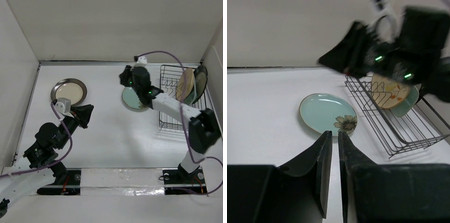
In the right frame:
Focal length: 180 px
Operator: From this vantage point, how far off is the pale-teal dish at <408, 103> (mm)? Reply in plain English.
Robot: 653 mm from the camera.
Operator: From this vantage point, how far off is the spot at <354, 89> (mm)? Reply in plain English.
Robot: 787 mm from the camera.
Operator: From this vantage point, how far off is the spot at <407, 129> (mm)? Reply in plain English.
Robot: 703 mm from the camera.
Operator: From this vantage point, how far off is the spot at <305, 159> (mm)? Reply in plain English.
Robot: 87 mm from the camera.
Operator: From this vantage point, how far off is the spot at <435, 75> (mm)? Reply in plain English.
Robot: 271 mm from the camera.
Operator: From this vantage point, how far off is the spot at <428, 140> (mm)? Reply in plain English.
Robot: 591 mm from the camera.
